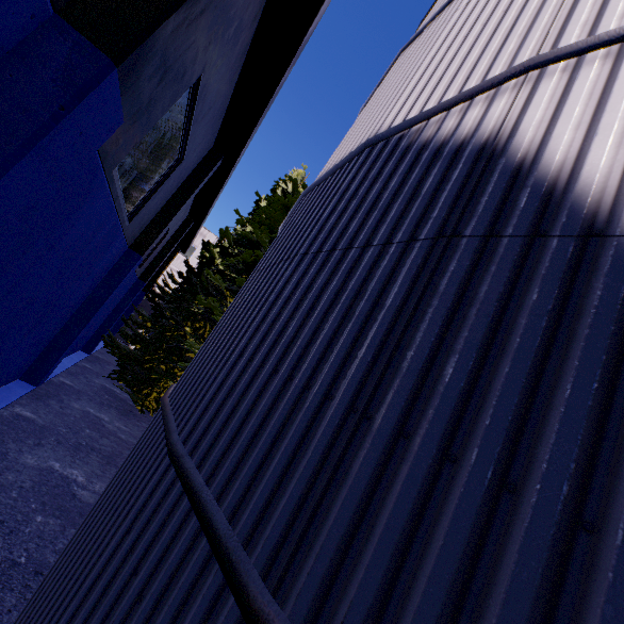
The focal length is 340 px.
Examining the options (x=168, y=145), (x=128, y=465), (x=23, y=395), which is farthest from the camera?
(x=23, y=395)

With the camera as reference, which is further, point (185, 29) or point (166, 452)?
point (185, 29)

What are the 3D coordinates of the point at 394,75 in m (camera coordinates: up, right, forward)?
(3.28, 1.15, 4.59)

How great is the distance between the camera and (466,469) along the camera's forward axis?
3.59ft

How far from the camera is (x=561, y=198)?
1404mm

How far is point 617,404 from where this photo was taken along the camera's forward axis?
0.95 metres

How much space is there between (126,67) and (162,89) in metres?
2.88

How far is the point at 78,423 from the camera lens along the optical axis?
10.00 meters

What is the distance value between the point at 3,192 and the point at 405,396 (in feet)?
10.9

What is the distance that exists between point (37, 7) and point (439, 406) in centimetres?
380

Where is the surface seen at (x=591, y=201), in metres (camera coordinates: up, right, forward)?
(0.44, 1.12, 1.32)

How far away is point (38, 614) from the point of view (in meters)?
2.72

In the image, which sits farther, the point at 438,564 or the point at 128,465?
the point at 128,465

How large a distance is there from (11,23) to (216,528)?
11.7ft

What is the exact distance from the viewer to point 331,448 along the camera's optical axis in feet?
4.74

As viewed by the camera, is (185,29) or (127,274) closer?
(185,29)

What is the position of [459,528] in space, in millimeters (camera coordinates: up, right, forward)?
(-647, 443, 1025)

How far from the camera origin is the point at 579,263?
1217 mm

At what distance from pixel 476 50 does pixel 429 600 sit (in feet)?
11.9

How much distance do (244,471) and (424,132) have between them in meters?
2.61

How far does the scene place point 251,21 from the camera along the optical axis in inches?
276

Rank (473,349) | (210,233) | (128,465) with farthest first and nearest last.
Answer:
(210,233) → (128,465) → (473,349)

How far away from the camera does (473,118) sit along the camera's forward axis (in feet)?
7.06
